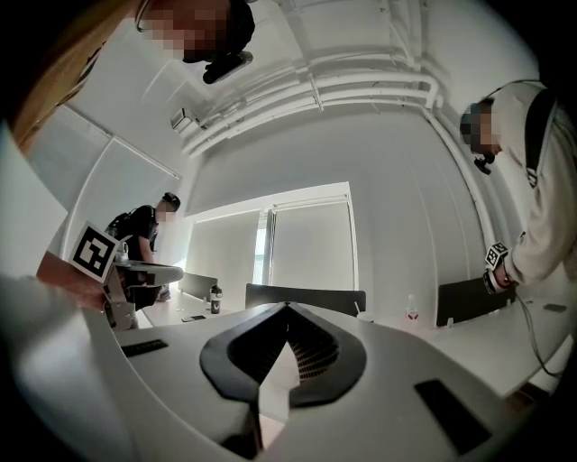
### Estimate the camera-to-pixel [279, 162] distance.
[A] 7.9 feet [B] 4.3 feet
B

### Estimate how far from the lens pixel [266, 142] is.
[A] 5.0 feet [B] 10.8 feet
A

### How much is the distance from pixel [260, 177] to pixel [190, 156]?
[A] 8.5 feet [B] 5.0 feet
B

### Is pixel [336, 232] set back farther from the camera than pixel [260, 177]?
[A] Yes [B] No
B

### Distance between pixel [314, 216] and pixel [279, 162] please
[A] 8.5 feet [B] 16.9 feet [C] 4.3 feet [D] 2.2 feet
D

